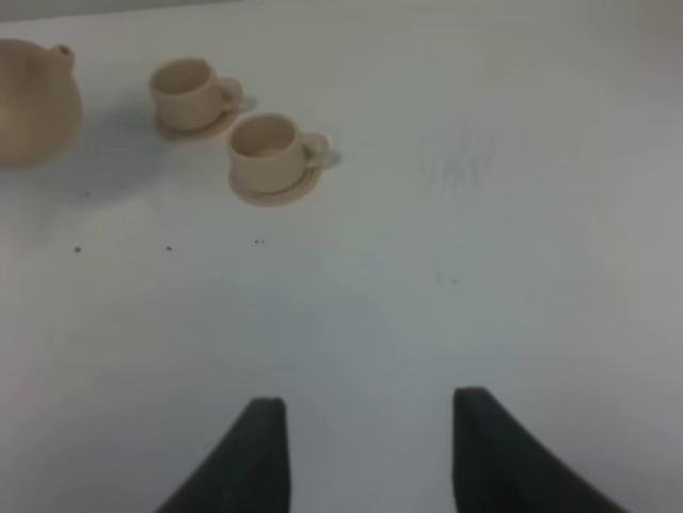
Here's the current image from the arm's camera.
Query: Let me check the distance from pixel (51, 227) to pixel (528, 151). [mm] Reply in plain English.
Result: Approximately 381 millimetres.
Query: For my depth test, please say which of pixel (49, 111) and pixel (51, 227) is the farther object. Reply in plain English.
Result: Pixel (51, 227).
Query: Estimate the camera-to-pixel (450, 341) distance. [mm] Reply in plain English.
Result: Estimated at 411 millimetres.
